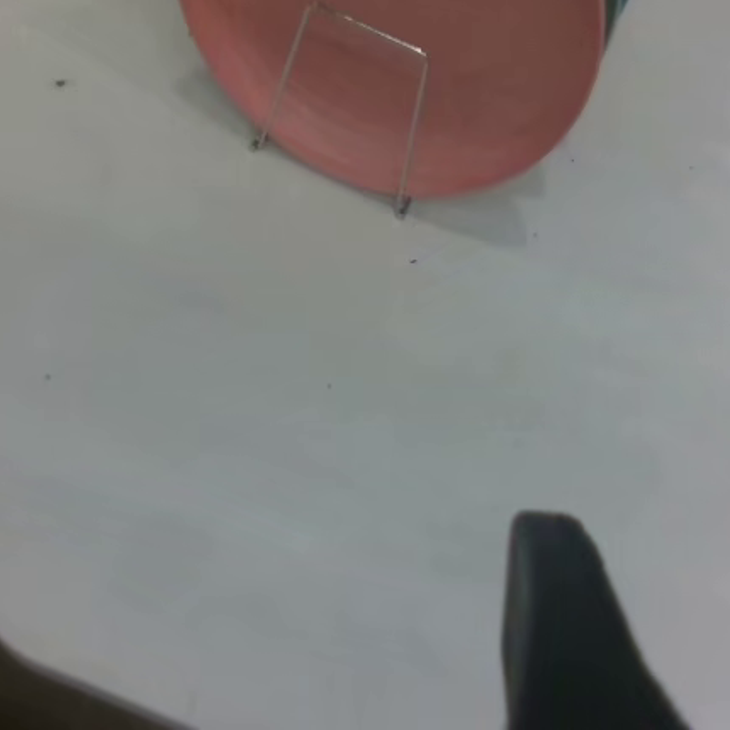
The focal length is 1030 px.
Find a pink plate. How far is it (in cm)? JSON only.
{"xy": [447, 17], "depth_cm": 48.5}
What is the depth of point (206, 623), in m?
0.415
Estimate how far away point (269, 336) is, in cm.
48.4
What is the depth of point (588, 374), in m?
0.499
